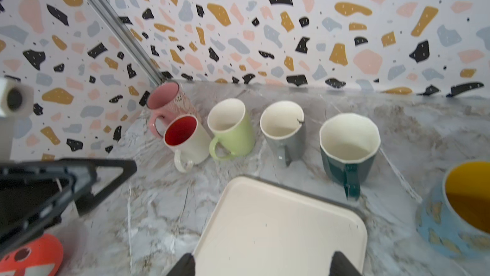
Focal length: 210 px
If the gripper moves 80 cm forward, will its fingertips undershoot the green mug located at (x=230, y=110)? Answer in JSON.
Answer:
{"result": false}
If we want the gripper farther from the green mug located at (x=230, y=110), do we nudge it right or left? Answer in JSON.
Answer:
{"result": "right"}
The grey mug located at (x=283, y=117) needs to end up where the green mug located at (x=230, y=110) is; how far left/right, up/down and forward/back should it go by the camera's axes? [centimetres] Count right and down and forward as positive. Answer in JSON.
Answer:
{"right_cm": -10.8, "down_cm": -1.8, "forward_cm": 4.0}
